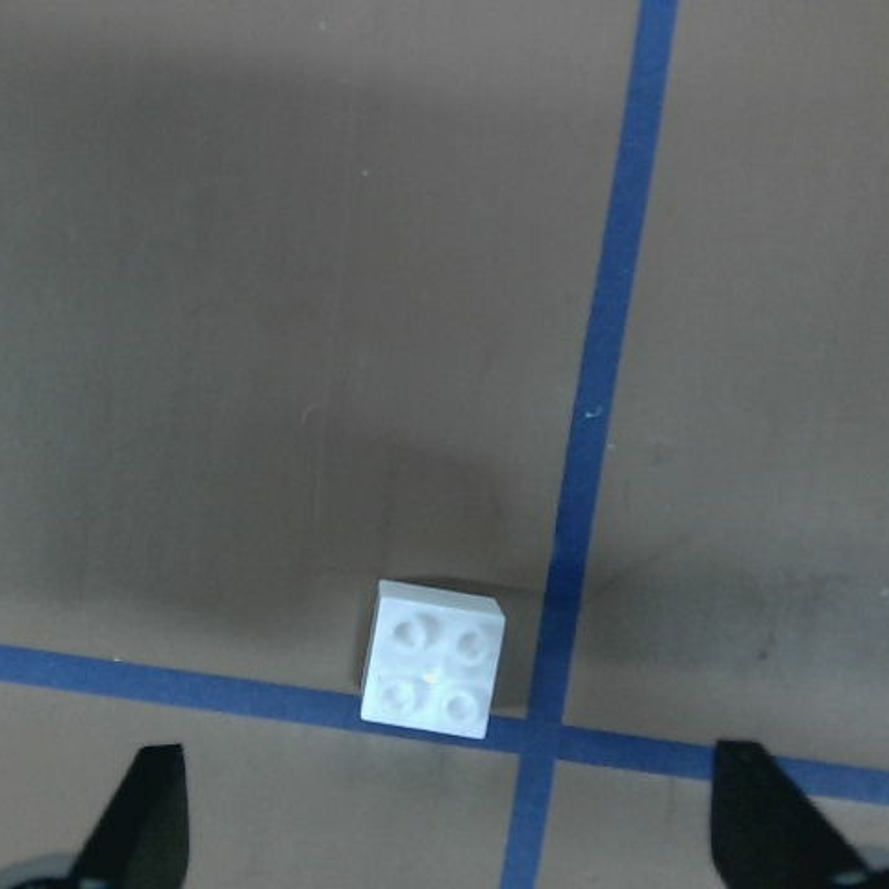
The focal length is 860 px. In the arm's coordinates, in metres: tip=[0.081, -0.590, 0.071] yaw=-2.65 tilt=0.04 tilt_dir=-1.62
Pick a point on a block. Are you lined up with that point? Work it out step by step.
Block: pixel (432, 658)
Where the gripper would land: (431, 659)
Offset right in the image ≈ 0.000 m
Offset up in the image ≈ 0.001 m
Image right, in the arm's axes = (cos(yaw), sin(yaw)) = (cos(-2.65), sin(-2.65)) = (-0.882, -0.472)
Image up, in the arm's axes = (-sin(yaw), cos(yaw)) = (0.472, -0.882)
Move = offset right × image right + offset up × image up = 0.000 × (-0.882, -0.472) + 0.001 × (0.472, -0.882) = (0.000, -0.001) m
Target = tip + move = (0.081, -0.590) + (0.000, -0.001) = (0.081, -0.591) m
Distance to move = √(0.000² + (-0.001)²) = 0.001 m
Lined up (within 0.02 m)? 0.001 < 0.02, so yes
